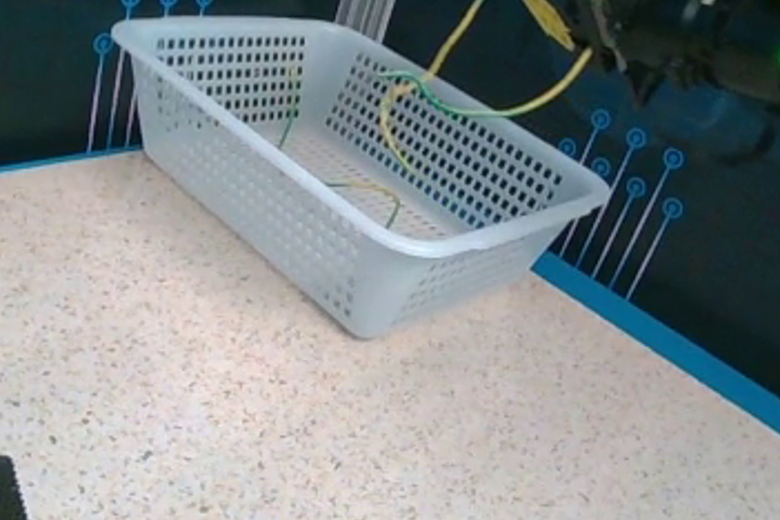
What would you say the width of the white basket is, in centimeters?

about 35.4 centimetres

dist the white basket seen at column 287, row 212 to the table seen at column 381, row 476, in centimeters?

about 18.7 centimetres

